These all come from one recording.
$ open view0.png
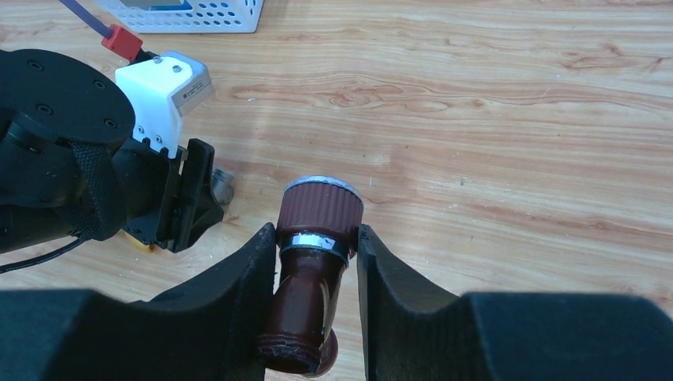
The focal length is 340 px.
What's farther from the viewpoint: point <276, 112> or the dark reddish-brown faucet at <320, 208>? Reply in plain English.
Point <276, 112> is further away.
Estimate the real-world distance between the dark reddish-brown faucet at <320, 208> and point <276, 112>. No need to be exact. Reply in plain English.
About 29 cm, straight-line.
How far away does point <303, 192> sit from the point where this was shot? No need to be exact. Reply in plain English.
The depth is 14 cm.
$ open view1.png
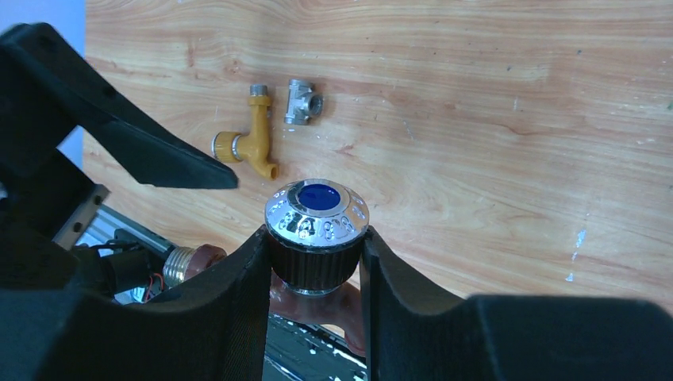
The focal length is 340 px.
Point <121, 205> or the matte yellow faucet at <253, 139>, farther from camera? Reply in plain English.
Point <121, 205> lies farther out.
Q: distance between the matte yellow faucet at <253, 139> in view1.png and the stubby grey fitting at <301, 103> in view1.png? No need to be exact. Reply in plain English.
Close to 8 cm.
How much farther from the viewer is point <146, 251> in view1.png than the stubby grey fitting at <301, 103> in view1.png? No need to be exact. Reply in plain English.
It's 21 cm farther away.
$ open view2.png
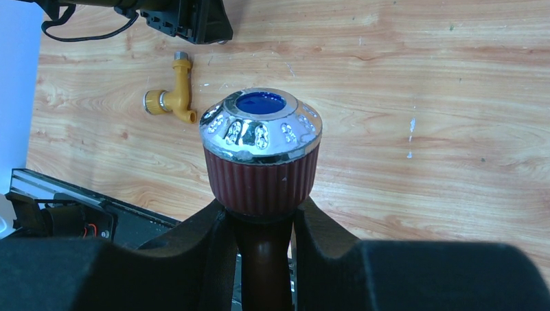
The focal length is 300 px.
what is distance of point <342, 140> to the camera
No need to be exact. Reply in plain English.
Estimated at 34 cm.
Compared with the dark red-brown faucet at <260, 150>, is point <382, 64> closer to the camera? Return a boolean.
False
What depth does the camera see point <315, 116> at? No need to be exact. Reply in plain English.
It's about 10 cm away.
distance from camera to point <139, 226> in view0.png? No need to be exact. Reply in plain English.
Roughly 28 cm from the viewpoint.
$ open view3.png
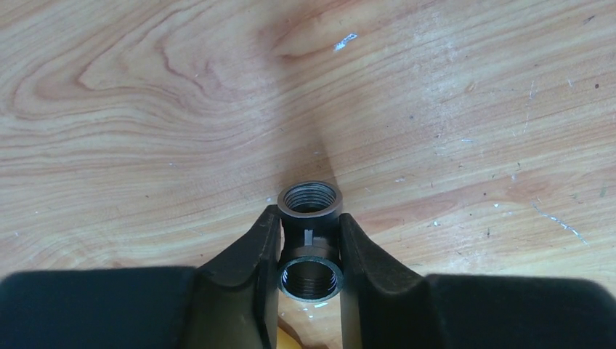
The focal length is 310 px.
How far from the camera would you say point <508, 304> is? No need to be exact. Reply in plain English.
Point <508, 304> sits about 3 cm away.
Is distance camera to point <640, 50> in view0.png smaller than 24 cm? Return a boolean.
False
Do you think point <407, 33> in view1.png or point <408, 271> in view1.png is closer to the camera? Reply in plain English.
The closer one is point <408, 271> in view1.png.
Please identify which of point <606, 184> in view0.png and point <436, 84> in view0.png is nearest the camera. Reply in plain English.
Point <606, 184> in view0.png is nearer.
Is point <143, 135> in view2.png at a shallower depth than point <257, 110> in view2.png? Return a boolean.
False
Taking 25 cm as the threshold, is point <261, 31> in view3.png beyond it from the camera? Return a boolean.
False
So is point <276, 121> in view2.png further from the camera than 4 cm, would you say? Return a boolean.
True
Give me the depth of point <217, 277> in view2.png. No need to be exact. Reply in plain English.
The depth is 8 cm.
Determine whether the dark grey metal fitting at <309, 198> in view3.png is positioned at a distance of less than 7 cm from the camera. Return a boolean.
False
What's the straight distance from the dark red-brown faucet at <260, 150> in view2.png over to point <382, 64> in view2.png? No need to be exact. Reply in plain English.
Roughly 29 cm in a straight line.
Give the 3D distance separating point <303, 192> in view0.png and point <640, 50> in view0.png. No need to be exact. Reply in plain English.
40 cm
